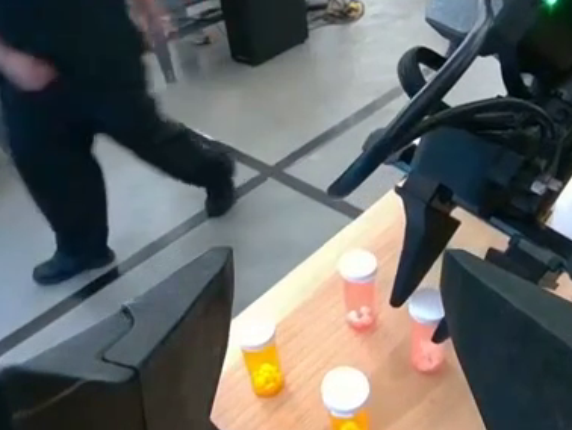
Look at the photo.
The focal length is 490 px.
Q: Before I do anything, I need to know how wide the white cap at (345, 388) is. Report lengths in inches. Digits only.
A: 1.1
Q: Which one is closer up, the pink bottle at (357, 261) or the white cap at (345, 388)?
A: white cap
